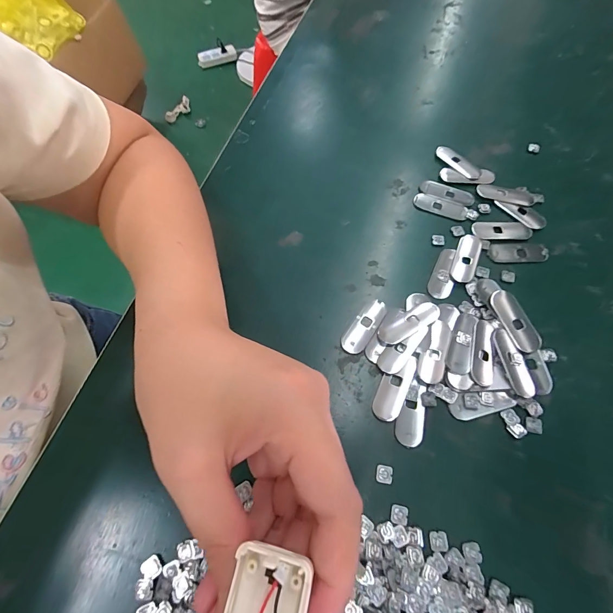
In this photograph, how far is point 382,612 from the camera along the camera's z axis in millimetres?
188

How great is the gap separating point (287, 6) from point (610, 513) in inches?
37.40

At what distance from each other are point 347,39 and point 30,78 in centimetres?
37.0

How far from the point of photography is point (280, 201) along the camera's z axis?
0.33 meters

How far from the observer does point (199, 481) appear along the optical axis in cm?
11.7

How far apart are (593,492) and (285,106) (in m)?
0.43

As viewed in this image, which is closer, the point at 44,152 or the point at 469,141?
the point at 44,152

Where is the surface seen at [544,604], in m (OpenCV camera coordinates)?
(0.136, 0.170, 0.195)

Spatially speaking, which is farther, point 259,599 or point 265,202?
point 265,202

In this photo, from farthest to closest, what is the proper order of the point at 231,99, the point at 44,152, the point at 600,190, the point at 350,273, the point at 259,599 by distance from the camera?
the point at 231,99, the point at 600,190, the point at 350,273, the point at 44,152, the point at 259,599

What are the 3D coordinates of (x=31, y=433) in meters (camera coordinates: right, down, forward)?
(-0.191, 0.088, 0.237)

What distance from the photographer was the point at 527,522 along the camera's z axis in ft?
0.70

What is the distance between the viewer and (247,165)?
1.116 ft

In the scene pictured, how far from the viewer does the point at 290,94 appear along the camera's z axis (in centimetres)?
38.2

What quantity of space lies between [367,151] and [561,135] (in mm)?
200

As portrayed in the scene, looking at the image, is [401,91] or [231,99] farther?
[231,99]

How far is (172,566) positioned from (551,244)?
1.214 ft

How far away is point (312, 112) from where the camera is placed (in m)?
0.37

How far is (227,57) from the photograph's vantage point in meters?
1.42

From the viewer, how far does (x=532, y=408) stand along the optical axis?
237 millimetres

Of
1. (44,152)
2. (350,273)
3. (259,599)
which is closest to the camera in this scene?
(259,599)

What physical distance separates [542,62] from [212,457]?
53.7cm

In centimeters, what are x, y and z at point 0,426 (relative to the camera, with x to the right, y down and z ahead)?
(-19.5, 7.6, 21.7)
